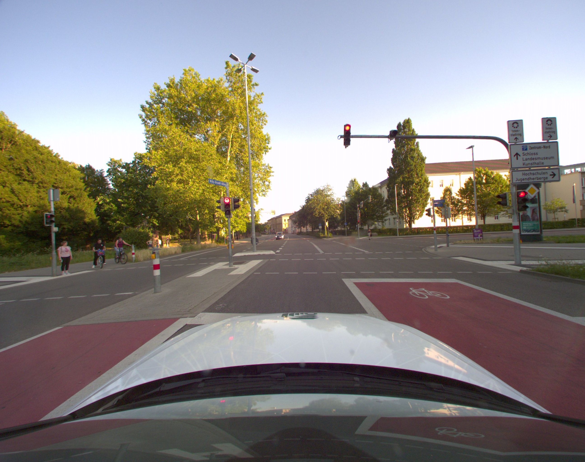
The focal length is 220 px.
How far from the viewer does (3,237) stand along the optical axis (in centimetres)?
2247

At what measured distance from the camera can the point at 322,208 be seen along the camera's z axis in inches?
1808

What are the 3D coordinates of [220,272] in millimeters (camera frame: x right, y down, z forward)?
(-2955, 1665, 8550)

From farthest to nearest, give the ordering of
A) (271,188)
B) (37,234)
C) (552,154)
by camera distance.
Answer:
1. (271,188)
2. (37,234)
3. (552,154)

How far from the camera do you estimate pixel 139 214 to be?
4163cm

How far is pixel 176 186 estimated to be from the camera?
972 inches

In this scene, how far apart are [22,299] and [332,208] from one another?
125 feet

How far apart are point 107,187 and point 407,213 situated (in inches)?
2511

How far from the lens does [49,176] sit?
26649 mm

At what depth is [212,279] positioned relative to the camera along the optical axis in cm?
752

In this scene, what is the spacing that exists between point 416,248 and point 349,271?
1179 cm

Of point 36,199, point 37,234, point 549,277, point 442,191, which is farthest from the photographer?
point 442,191

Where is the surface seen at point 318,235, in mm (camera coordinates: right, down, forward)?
(5095, 1262, 51539)

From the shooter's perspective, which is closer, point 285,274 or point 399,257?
point 285,274

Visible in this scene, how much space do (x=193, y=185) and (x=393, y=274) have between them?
24.0 meters

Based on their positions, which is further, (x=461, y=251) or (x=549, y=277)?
(x=461, y=251)

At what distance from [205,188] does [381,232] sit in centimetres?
3349

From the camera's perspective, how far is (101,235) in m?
43.0

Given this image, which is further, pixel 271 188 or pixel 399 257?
pixel 271 188

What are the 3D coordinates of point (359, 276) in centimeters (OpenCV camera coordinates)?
(206, 151, 711)

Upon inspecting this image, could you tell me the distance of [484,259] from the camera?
10.4 m

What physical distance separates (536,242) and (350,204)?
32.7 m

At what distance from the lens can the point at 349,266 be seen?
936cm
